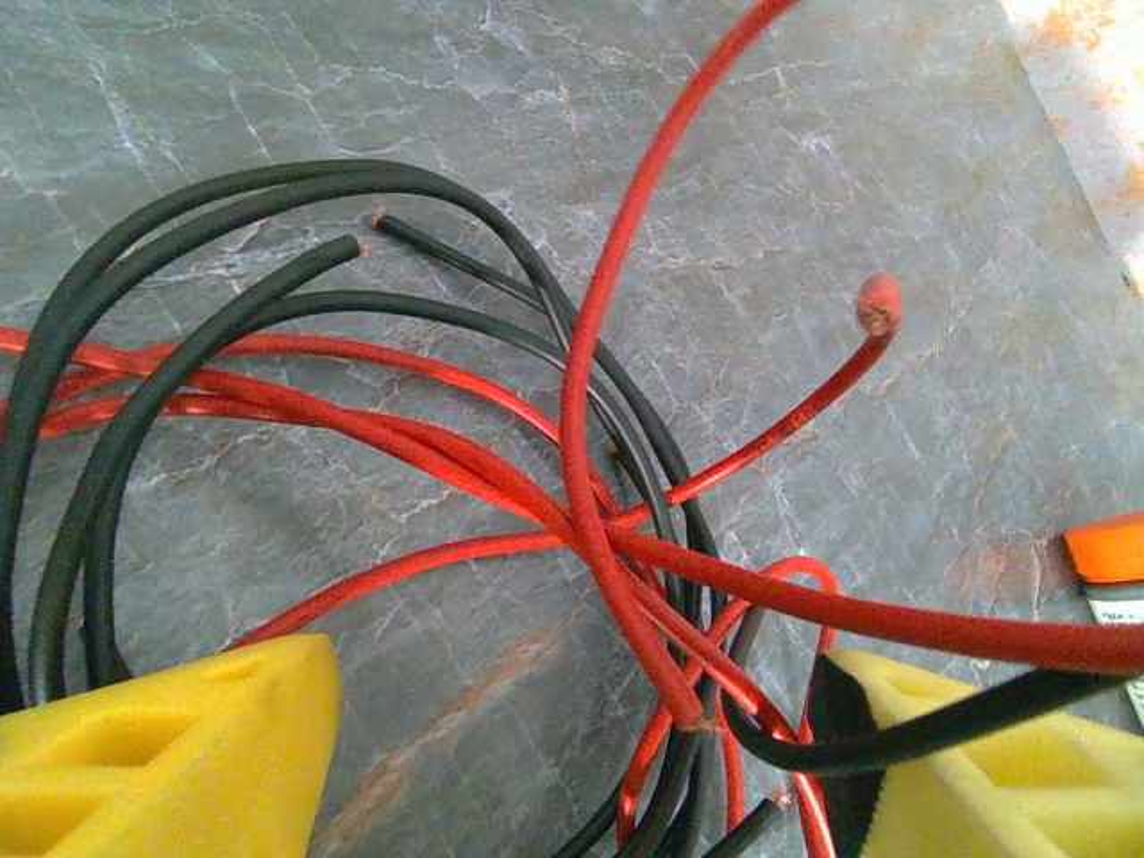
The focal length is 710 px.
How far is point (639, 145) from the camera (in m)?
0.20
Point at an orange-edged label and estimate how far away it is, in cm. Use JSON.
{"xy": [1105, 549], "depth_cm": 25.2}
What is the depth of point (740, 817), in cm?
13.6
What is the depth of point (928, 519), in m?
0.22
